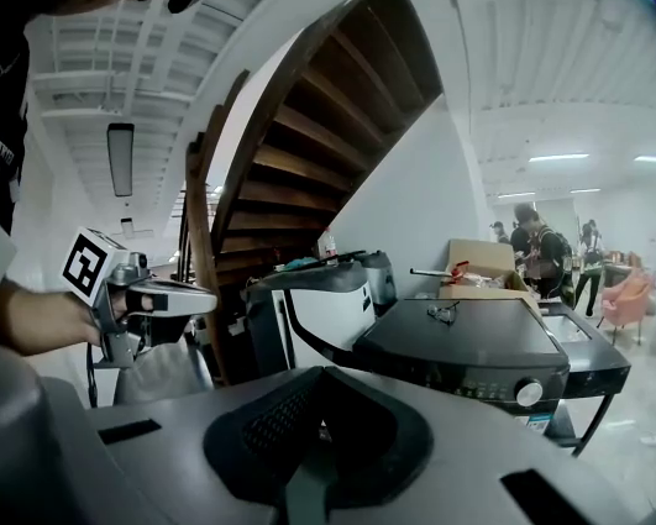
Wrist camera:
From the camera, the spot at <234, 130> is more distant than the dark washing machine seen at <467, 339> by 645 millimetres.
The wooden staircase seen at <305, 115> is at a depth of 1099 millimetres.
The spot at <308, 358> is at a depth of 832 millimetres.
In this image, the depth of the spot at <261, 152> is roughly 1078 millimetres.
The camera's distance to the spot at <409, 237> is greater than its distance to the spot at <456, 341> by 1334 millimetres.
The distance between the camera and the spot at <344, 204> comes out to 2053 millimetres.
